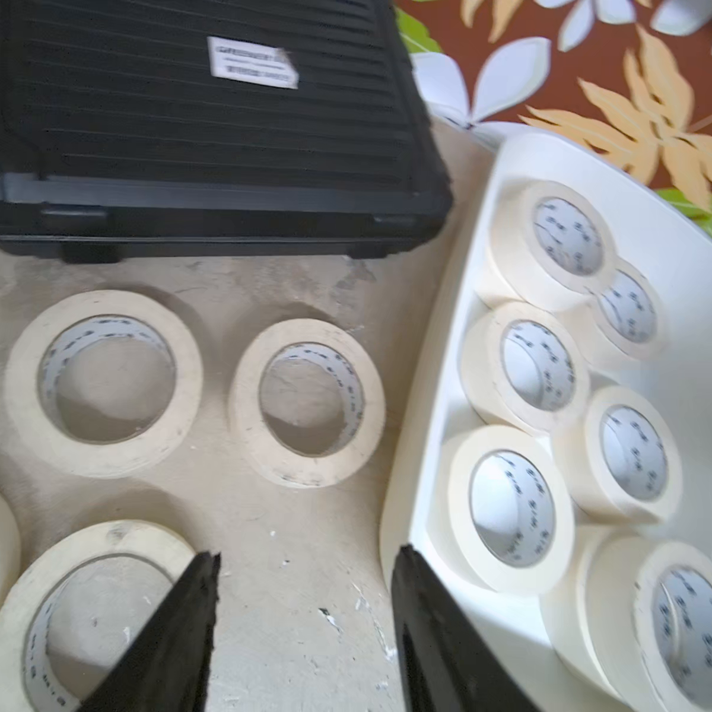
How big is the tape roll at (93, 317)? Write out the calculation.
Physical size ≈ 11.3 cm
Edge pixels: (103, 291), (103, 477)
Apparent size = 477 - 291 = 186 px
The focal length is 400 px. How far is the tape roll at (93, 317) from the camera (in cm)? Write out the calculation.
Depth = focal length · physical size / apparent size = 400 · 11.3 / 186 = 24.3 cm
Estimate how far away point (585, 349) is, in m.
0.42
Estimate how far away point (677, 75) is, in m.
0.42
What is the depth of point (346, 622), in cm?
28.5
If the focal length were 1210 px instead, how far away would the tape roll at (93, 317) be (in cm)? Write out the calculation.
Depth = focal length · physical size / apparent size = 1210 · 11.3 / 186 = 73.5 cm
